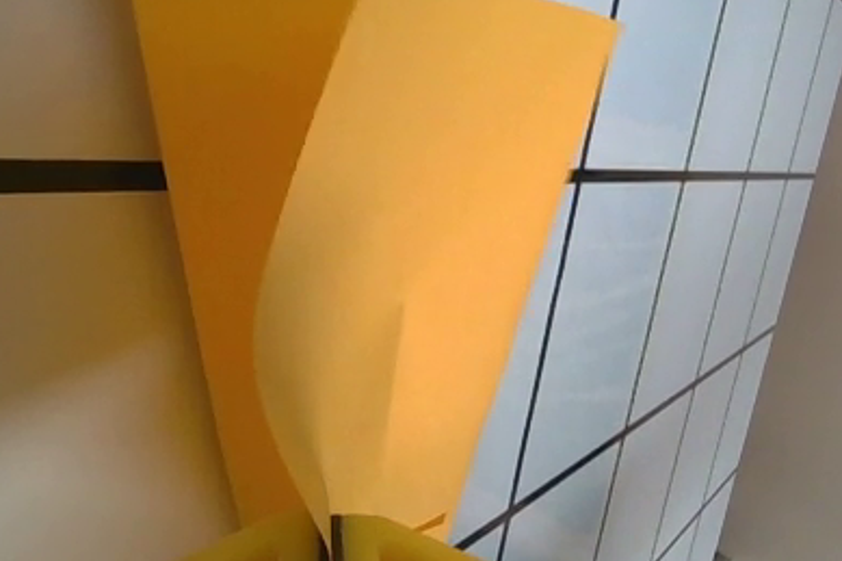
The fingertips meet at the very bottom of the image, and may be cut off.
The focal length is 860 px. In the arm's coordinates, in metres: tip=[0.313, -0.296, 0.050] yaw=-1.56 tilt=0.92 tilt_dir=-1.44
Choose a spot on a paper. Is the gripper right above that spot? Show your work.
Paper: at (373, 122)
Spot straight below the gripper: (93, 431)
Offset right in the image ≈ 0.031 m
Offset up in the image ≈ 0.040 m
Image right, in the arm's axes = (cos(yaw), sin(yaw)) = (cos(-1.56), sin(-1.56)) = (0.011, -1.000)
Image up, in the arm's axes = (-sin(yaw), cos(yaw)) = (1.000, 0.011)
Move = offset right × image right + offset up × image up = 0.031 × (0.011, -1.000) + 0.040 × (1.000, 0.011) = (0.040, -0.031) m
Goal = tip + move = (0.313, -0.296) + (0.040, -0.031) = (0.353, -0.327) m
Distance to move = √(0.040² + (-0.031)²) = 0.051 m
Lined up (within 0.02 m)? 0.051 ≥ 0.02, so no
